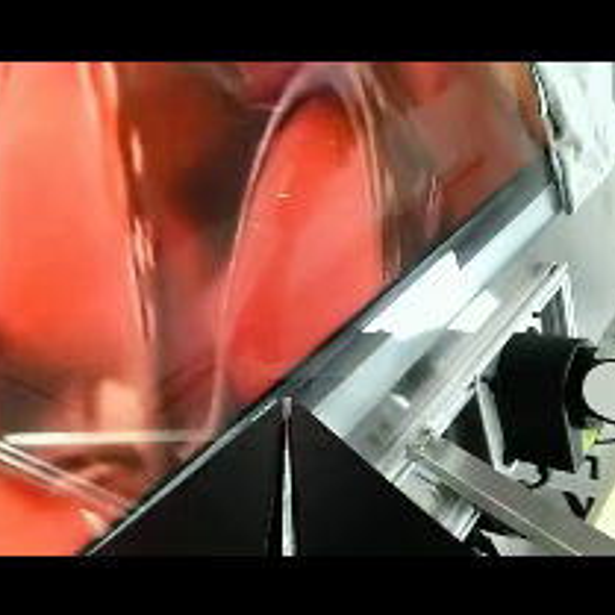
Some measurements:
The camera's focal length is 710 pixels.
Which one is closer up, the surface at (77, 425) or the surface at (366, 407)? the surface at (77, 425)
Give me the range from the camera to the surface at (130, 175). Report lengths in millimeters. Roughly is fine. 404 mm
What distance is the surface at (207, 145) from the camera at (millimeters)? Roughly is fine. 448 mm
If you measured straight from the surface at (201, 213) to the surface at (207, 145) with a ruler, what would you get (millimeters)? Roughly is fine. 43 mm
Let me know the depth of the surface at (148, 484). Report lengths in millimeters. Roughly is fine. 443 mm
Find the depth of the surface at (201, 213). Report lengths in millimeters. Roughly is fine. 450 mm
